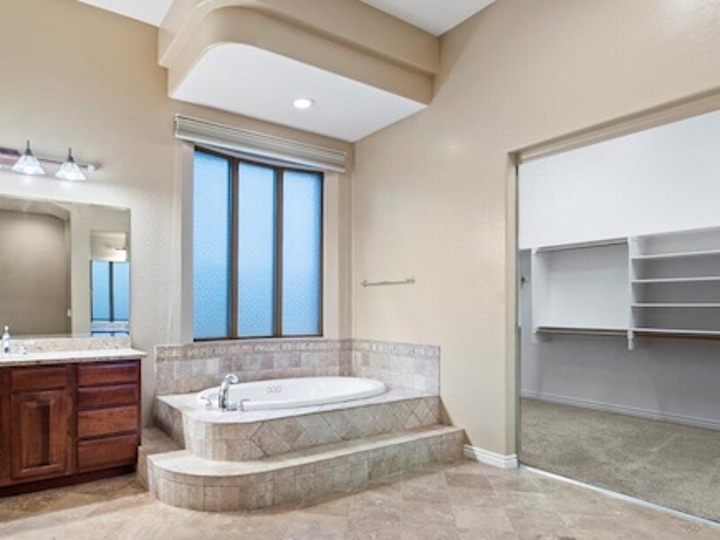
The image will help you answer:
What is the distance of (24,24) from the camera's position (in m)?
3.07

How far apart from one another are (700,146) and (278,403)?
4.47 m

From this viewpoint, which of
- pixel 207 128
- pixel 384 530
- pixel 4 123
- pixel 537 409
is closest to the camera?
pixel 384 530

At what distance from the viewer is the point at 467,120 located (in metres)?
3.76

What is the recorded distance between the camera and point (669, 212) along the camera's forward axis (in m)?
4.86

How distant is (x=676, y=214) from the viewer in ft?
15.8

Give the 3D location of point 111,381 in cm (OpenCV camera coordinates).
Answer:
(-163, 73, 283)

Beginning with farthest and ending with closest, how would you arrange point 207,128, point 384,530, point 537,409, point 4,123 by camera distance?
point 537,409
point 207,128
point 4,123
point 384,530

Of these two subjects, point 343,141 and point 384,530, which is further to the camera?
point 343,141

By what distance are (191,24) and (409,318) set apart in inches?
109

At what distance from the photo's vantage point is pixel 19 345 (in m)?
2.89

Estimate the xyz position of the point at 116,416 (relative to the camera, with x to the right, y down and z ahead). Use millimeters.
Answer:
(-1607, 966, 2831)

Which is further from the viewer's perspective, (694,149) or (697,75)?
(694,149)

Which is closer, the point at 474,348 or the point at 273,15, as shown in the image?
the point at 273,15

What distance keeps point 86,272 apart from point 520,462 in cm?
347

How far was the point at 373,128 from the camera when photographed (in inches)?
175

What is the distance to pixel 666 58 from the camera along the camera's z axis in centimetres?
279

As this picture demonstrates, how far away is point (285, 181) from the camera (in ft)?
15.1

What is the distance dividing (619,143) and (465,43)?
7.85 ft

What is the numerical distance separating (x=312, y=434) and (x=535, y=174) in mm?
4432

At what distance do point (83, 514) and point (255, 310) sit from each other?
7.47 ft

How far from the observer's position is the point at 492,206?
355 cm

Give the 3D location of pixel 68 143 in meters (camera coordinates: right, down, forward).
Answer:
(-2.11, -0.91, 3.20)
